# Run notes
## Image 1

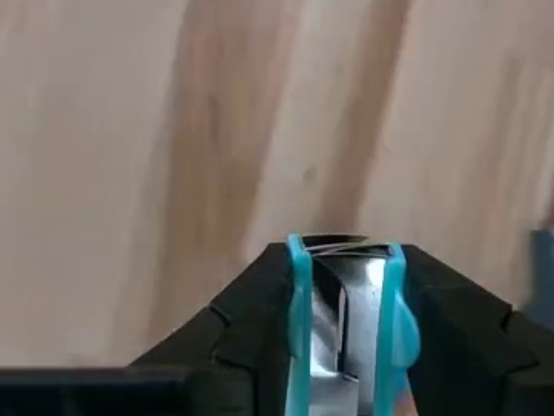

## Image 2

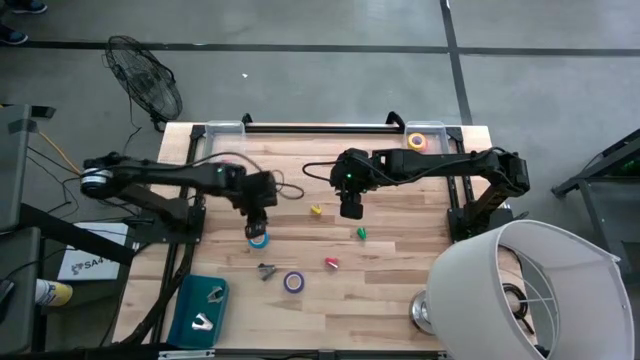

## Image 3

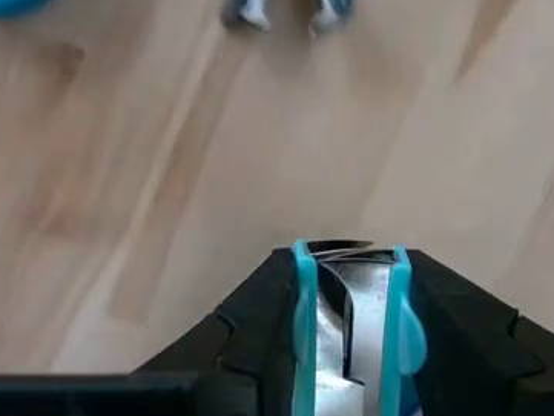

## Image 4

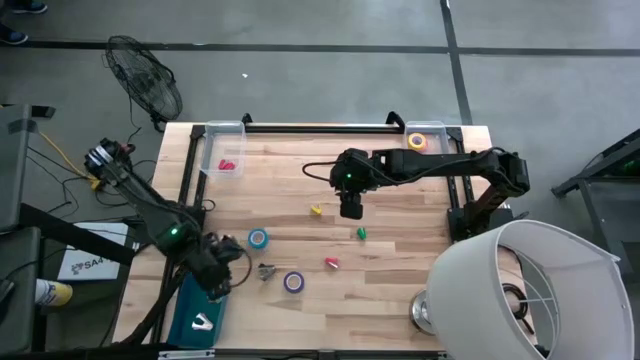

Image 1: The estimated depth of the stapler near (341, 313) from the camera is 95 mm.
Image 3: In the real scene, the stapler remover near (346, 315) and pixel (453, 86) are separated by 171 mm, point to point.
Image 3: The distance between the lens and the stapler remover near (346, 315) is 95 mm.
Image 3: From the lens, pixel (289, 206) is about 223 mm away.
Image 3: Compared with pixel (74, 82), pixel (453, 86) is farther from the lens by 36 mm.
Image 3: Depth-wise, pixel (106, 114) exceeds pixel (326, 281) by 103 mm.
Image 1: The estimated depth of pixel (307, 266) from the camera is 95 mm.
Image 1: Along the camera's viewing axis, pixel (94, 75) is 185 mm out.
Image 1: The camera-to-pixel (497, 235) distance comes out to 221 mm.
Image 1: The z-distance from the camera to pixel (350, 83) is 202 mm.
